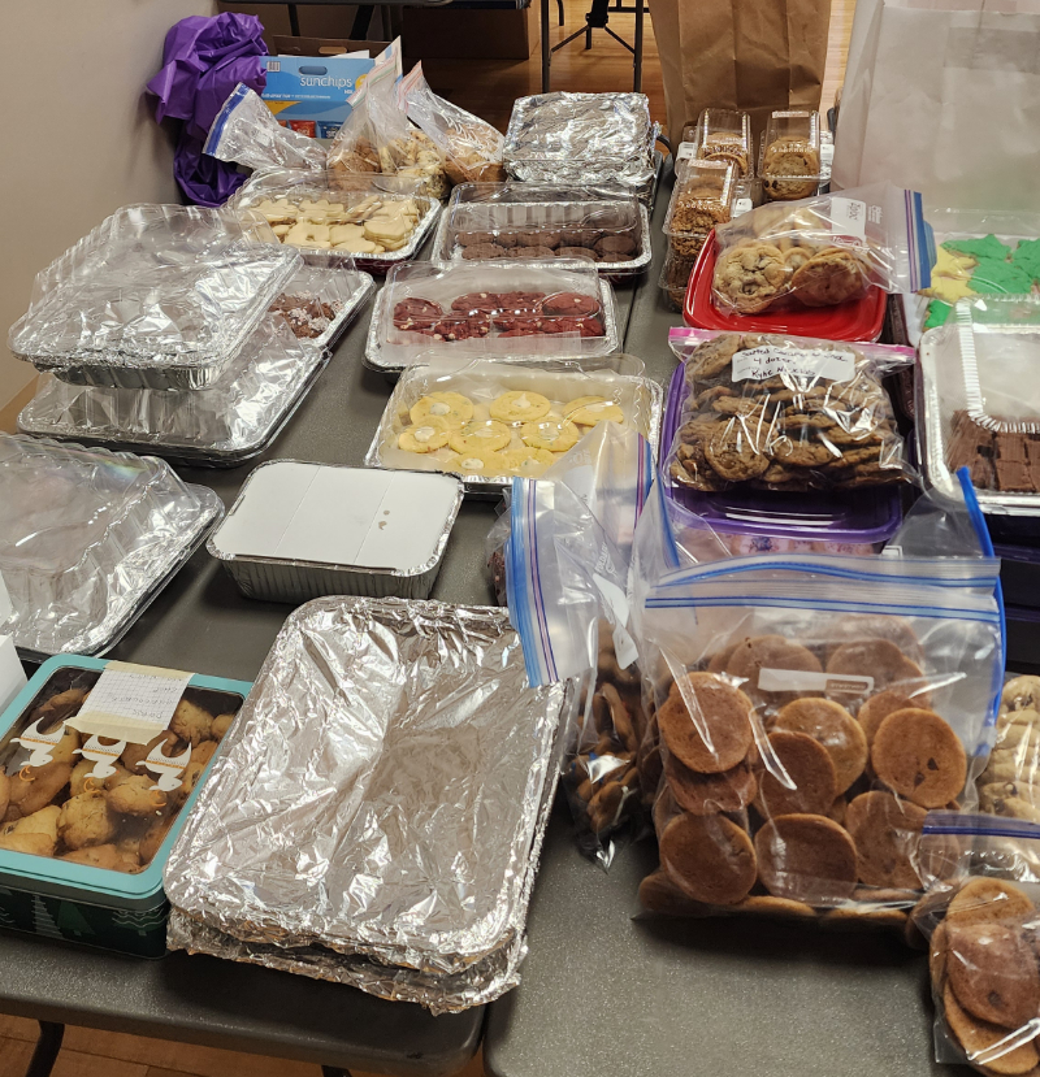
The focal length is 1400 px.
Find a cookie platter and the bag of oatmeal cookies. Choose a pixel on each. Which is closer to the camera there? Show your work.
Cookie platter: at (506, 415), depth ≈ 147.9 cm
Bag of oatmeal cookies: at (784, 412), depth ≈ 123.1 cm
Comparison: 123.1 < 147.9
Closer to the camera: bag of oatmeal cookies
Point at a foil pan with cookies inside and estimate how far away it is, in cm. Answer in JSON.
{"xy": [376, 803], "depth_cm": 107.3}
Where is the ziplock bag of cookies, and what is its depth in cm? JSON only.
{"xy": [586, 613], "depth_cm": 107.1}
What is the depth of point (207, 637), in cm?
124.4
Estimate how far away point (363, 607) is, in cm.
119.1
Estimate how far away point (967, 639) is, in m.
0.992
